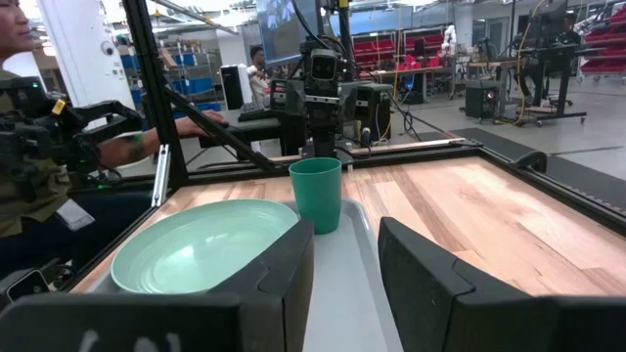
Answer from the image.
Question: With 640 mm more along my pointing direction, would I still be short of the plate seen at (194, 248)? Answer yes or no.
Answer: No.

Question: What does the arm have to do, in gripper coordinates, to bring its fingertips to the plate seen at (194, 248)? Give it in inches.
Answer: left 7.8, down 8.3 and forward 12.3

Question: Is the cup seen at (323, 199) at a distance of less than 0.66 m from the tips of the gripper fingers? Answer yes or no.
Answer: Yes.

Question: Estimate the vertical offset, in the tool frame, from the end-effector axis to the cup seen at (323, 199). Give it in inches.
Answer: down 5.2

